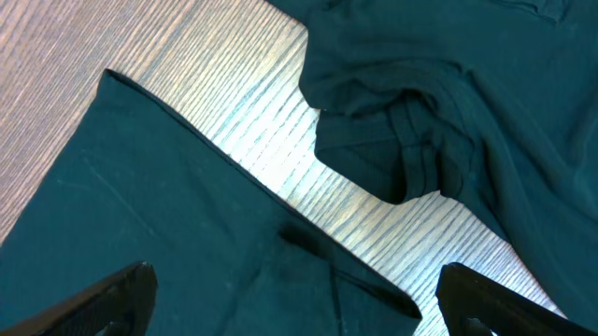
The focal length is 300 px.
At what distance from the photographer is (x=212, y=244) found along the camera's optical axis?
0.842ft

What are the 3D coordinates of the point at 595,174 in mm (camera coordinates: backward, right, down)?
(-214, 213, 5)

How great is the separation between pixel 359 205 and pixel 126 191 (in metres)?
0.20

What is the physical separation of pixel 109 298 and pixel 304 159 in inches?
7.28

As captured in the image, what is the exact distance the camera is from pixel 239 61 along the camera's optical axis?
0.25m

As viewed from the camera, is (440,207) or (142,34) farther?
(142,34)

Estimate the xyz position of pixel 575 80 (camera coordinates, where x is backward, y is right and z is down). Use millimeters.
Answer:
(-215, 199, -61)

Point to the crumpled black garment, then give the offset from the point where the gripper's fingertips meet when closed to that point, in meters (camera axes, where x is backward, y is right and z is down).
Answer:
[448, 84], offset (-0.102, 0.100, -0.089)

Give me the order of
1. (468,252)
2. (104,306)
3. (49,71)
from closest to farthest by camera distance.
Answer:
(104,306) → (468,252) → (49,71)

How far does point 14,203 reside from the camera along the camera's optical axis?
0.918 feet

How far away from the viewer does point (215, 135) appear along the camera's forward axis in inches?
10.04

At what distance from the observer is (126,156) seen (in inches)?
10.44

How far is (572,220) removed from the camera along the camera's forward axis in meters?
0.22

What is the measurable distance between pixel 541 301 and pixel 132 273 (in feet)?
0.92

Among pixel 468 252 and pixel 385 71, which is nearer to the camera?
pixel 385 71

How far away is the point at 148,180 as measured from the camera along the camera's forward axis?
10.35 inches

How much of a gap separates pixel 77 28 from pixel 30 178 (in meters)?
0.14

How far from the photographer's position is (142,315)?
8.7 centimetres
